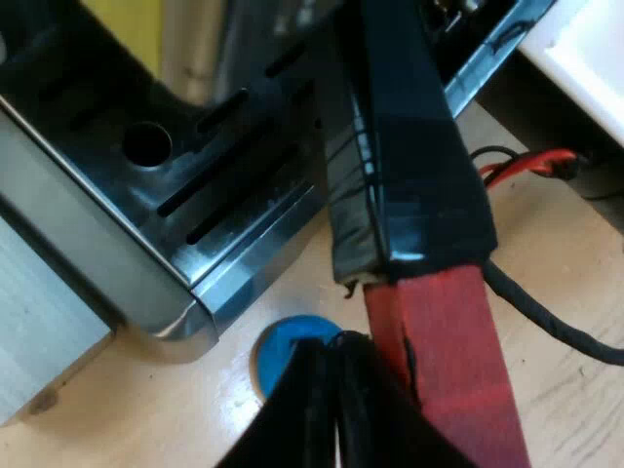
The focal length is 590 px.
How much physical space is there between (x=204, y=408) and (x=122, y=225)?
0.099 meters

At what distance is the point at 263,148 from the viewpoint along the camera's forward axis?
0.255 metres

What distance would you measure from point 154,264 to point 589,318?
265 mm

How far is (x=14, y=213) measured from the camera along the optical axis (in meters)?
0.222

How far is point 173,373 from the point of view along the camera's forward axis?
27.6cm

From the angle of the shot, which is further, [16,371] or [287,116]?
[287,116]

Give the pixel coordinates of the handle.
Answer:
(409, 175)

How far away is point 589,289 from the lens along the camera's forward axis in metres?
0.366

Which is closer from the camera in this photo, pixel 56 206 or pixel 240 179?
pixel 56 206

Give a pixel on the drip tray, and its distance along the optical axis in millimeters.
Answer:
(224, 185), 245 millimeters

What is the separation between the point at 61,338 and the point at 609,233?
327 mm

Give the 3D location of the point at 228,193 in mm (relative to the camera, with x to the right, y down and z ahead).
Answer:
(-38, -23, 245)

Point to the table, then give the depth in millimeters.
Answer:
(556, 263), 362 millimeters

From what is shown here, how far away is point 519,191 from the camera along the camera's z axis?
36.5cm

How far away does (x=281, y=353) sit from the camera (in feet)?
0.902

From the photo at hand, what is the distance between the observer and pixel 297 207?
0.257m

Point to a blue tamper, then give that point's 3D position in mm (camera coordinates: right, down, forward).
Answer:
[283, 346], at (-17, 46, 277)

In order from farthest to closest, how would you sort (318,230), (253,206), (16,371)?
(318,230)
(253,206)
(16,371)

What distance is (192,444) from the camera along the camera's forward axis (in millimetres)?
273

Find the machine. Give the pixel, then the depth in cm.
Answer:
(117, 244), 22.7 cm

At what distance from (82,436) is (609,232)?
12.87 inches

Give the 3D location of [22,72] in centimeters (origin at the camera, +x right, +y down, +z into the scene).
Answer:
(-11.3, -6.7, 22.8)
